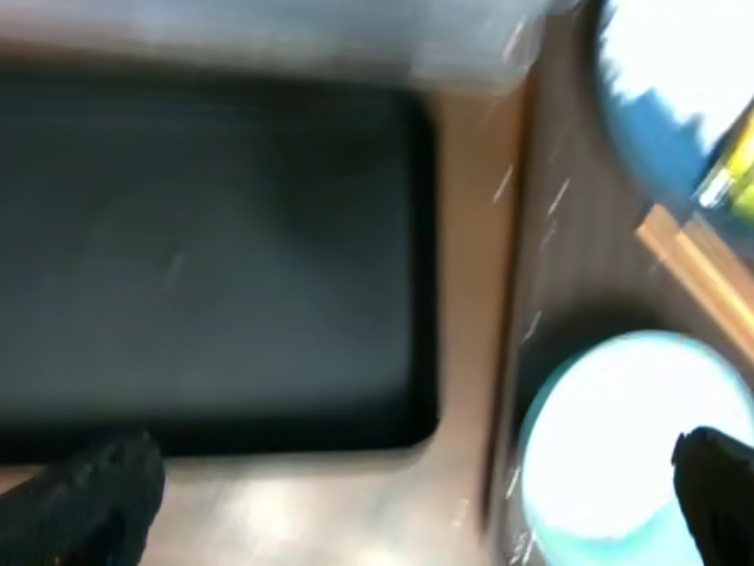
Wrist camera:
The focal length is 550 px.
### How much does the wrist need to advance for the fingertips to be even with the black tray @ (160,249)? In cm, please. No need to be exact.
approx. 18 cm

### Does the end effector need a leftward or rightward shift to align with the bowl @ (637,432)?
right

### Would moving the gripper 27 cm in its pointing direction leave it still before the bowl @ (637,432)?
nope

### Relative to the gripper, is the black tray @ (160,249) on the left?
yep

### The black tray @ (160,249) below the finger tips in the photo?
nope

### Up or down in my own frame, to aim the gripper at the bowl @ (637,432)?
down

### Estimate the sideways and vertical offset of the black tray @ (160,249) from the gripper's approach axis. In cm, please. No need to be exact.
left: 13 cm, down: 4 cm

